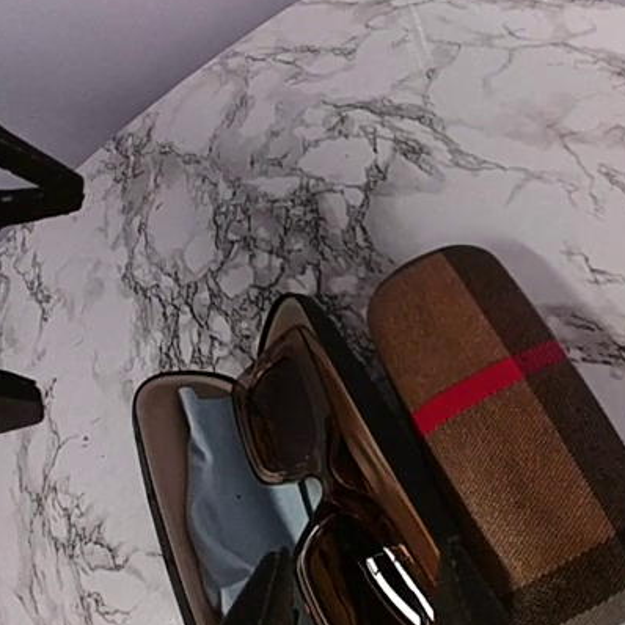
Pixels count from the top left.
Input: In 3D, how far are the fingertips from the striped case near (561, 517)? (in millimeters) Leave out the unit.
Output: 78
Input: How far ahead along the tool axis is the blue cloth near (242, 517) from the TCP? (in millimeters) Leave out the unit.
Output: 76
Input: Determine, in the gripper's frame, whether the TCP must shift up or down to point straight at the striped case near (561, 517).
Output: down
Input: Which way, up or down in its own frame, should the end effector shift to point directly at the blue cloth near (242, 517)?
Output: down
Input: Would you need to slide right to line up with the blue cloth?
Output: Nope
